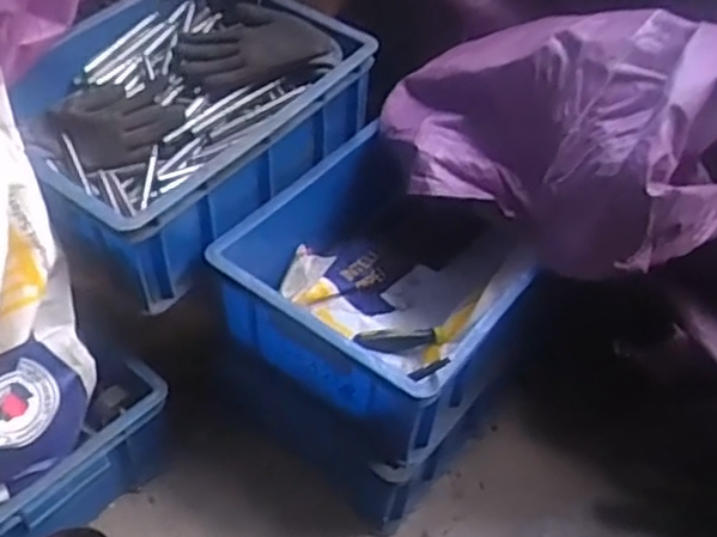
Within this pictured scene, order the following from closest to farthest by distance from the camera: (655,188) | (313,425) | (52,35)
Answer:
(655,188)
(52,35)
(313,425)

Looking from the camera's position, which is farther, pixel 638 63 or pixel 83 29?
pixel 83 29

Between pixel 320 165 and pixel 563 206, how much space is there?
0.316 meters

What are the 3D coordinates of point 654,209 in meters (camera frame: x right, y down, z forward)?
(0.275, -0.055, 0.763)

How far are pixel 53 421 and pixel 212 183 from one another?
294 mm

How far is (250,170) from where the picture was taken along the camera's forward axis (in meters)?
0.899

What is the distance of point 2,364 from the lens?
2.524 feet

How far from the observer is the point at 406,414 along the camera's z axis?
82.0 cm

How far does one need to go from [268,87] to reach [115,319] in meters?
0.329

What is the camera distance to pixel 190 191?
833mm

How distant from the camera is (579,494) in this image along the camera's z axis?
1.002 metres

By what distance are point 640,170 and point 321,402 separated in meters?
0.418

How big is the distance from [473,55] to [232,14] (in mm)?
307

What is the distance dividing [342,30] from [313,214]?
0.226 metres

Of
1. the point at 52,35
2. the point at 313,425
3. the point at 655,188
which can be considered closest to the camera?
the point at 655,188

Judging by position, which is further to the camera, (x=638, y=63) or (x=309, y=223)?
(x=309, y=223)

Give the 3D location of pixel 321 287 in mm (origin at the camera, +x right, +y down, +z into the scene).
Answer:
(-46, 24, 1014)

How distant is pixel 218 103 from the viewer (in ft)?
3.171

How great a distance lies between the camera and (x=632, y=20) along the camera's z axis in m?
0.863

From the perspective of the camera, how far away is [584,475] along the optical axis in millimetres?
1007

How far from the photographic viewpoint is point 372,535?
971 millimetres

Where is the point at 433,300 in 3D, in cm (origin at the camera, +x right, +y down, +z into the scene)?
(9.6, 4.1, 104.0)
